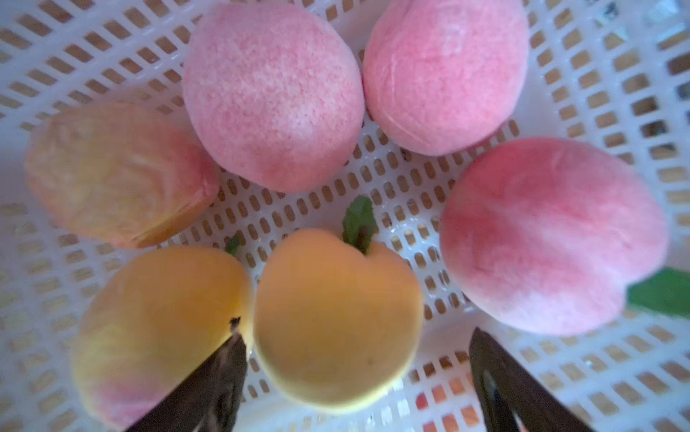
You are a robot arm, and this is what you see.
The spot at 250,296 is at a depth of 0.13 metres.
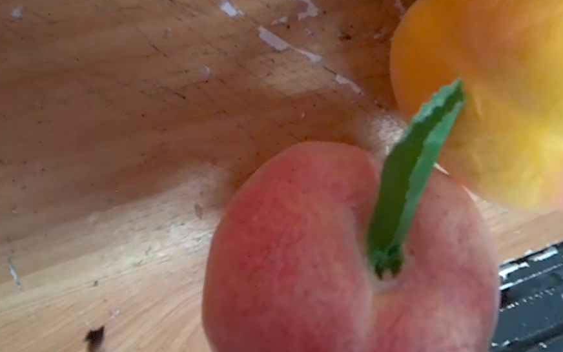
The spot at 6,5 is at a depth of 0.13 metres.
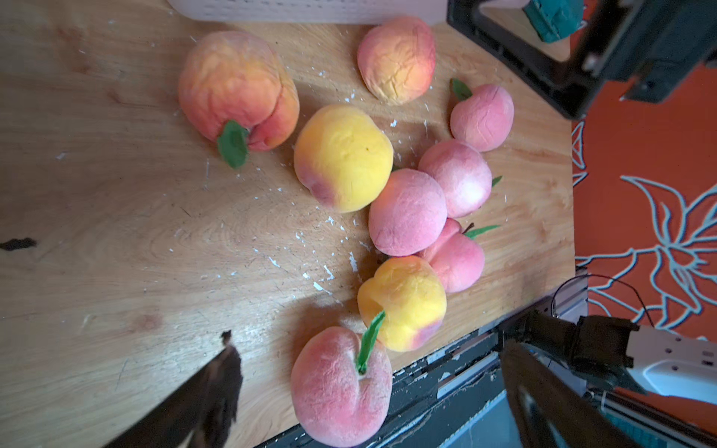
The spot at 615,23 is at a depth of 0.09 metres.
